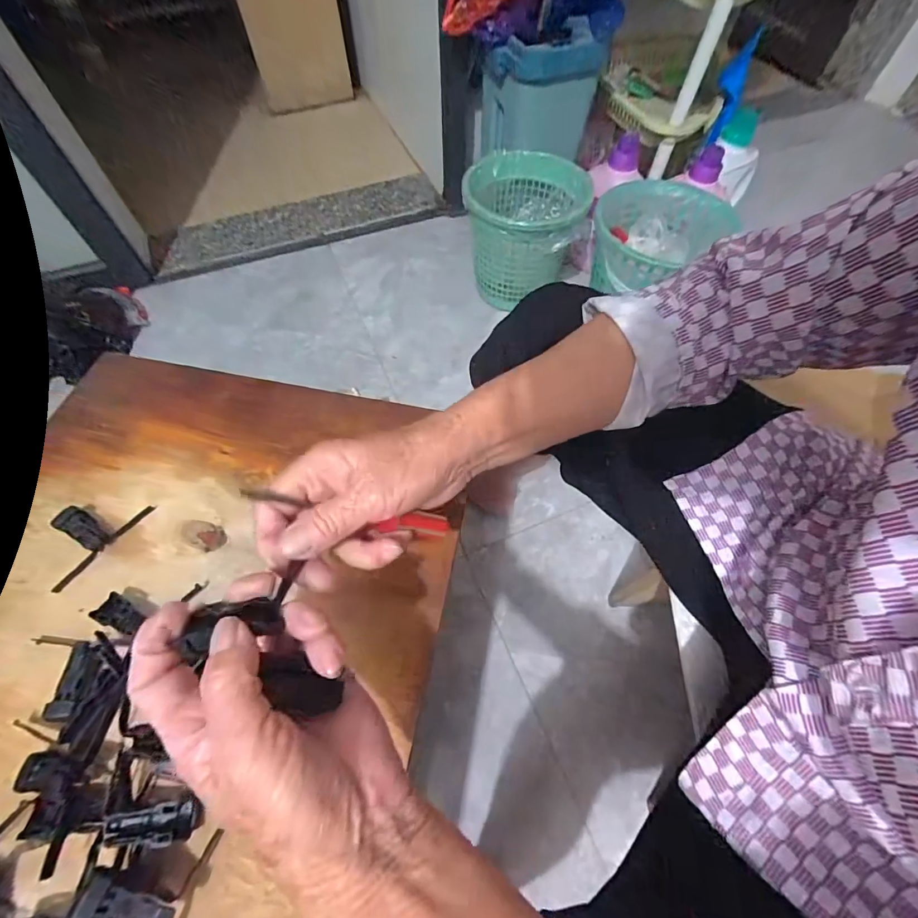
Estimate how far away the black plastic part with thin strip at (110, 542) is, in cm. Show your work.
Endpoints: (51, 593), (152, 505)
True span ≈ 10.7 cm
Apparent span = sqrt((152 - 51)^2 + (593 - 505)^2) = 134 px
Focal length ≈ 430 px
Depth = focal length * true span / apparent span = 430 * 10.7 / 134 = 34.3 cm
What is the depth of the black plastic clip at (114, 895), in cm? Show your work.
Endpoints: (67, 911), (175, 911)
True span ≈ 5.7 cm
Apparent span = 175 - 67 = 108 px
Depth = focal length * true span / apparent span = 430 * 5.7 / 108 = 22.7 cm
